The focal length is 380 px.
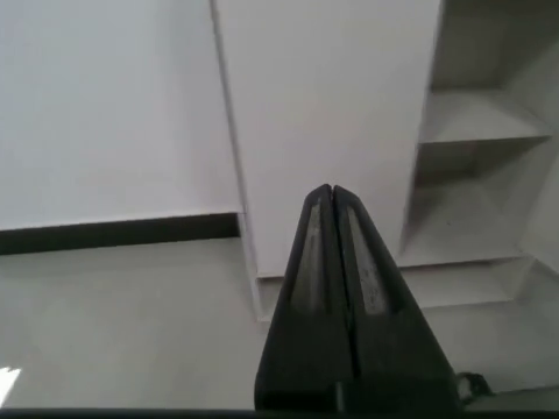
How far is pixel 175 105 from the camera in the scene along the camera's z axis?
63.4 centimetres

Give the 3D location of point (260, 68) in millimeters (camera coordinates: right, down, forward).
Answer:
(-19, -141, 384)

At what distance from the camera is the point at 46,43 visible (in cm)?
56.4

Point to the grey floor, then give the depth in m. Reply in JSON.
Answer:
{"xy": [82, 314], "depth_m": 0.674}

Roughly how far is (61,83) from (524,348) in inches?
33.08

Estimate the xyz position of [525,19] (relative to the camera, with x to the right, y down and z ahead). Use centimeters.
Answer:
(37.0, -28.6, 54.9)

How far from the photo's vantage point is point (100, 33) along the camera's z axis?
0.557 m

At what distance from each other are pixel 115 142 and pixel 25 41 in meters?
0.185

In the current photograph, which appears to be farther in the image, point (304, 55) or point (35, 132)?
point (35, 132)

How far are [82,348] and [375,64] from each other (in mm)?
611

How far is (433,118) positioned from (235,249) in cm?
43.4

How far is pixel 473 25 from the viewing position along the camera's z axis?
59.5 centimetres

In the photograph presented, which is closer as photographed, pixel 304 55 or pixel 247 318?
pixel 304 55

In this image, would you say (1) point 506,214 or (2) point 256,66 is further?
(1) point 506,214

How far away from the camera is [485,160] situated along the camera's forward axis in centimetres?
70.0

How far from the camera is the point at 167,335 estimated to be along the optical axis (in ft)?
2.085

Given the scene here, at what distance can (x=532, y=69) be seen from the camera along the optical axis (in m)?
0.541

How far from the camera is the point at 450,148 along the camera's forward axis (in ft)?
2.439
